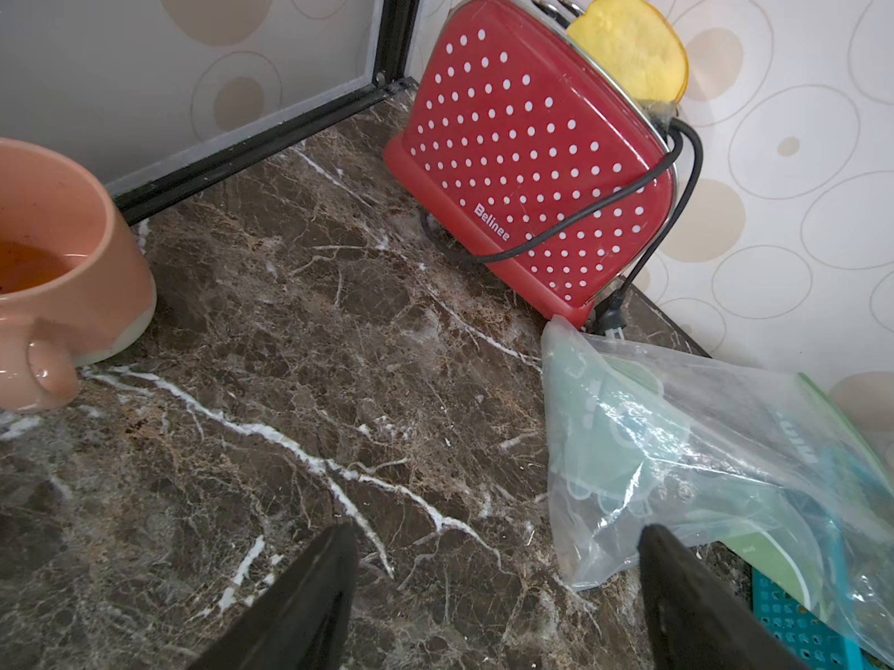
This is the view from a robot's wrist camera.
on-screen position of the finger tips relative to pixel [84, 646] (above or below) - above
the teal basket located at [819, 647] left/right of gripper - right
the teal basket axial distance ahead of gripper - 0.103 metres
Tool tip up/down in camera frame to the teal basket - down
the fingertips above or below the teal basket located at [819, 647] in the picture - above
